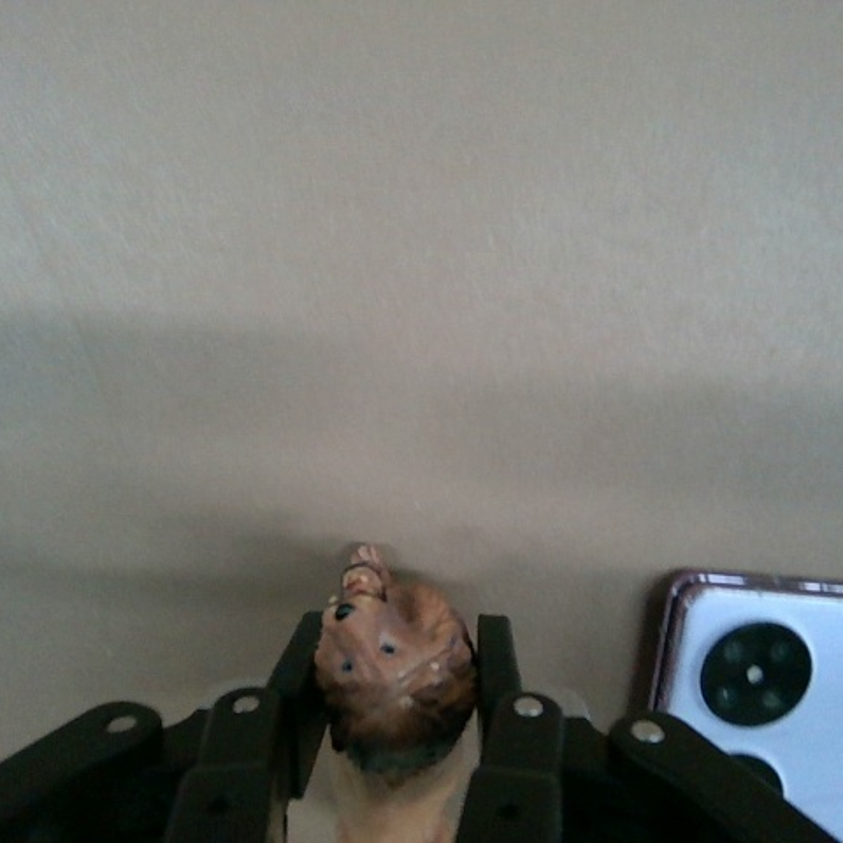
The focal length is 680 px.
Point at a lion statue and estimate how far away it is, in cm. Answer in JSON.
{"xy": [392, 664], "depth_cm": 12.1}
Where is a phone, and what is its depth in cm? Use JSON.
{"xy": [794, 694], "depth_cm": 18.3}
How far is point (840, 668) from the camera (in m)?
0.18
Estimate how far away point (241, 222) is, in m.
0.17
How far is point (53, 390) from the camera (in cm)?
17.6
